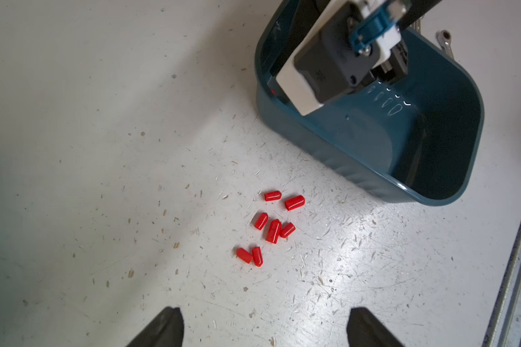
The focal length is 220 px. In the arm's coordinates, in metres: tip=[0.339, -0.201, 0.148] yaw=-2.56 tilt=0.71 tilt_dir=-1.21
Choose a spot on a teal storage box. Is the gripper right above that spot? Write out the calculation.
Teal storage box: pixel (396, 136)
Where the gripper would land: (241, 274)
Offset right in the image ≈ 0.200 m
Offset up in the image ≈ 0.157 m
Image right, in the arm's axes = (cos(yaw), sin(yaw)) = (cos(-2.56), sin(-2.56)) = (-0.836, -0.549)
Image up, in the arm's axes = (-sin(yaw), cos(yaw)) = (0.549, -0.836)
Move = offset right × image right + offset up × image up = 0.200 × (-0.836, -0.549) + 0.157 × (0.549, -0.836) = (-0.081, -0.241) m
New position = tip + move = (0.339, -0.201) + (-0.081, -0.241) = (0.258, -0.442) m
Distance to move = √((-0.081)² + (-0.241)²) = 0.254 m
Lined up (within 0.02 m)? 0.254 ≥ 0.02, so no
